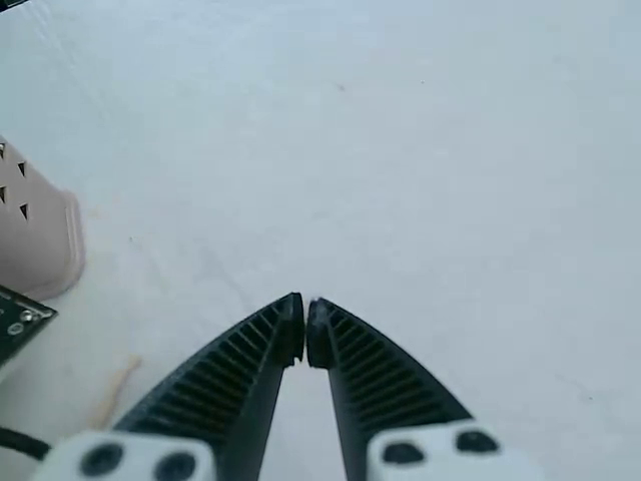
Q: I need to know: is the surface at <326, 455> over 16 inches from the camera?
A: no
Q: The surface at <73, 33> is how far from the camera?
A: about 13.4 inches
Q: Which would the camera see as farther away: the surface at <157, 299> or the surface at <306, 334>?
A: the surface at <157, 299>
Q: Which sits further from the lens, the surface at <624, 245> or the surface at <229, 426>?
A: the surface at <624, 245>
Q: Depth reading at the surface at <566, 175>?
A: about 10.4 inches
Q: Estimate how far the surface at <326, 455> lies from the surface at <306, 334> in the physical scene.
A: about 4.3 inches
